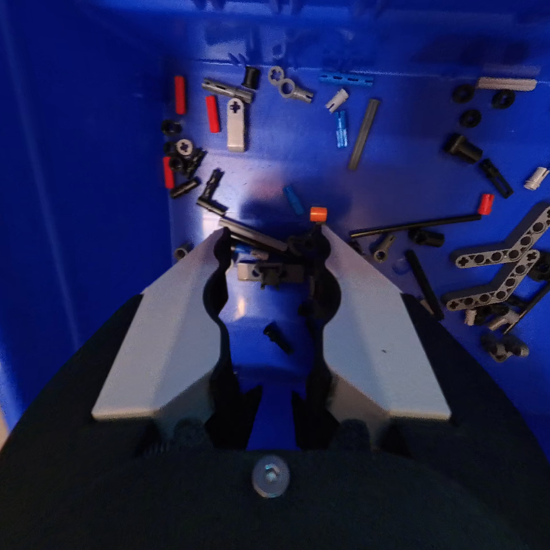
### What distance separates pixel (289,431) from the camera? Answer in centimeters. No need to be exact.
18 centimeters.

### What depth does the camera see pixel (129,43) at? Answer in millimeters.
116 millimeters.

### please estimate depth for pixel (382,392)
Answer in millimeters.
67 millimeters.

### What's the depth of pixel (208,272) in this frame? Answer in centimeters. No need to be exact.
10 centimeters.

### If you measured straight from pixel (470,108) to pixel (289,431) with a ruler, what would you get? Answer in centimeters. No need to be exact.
19 centimeters.

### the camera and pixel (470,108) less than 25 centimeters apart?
Yes.

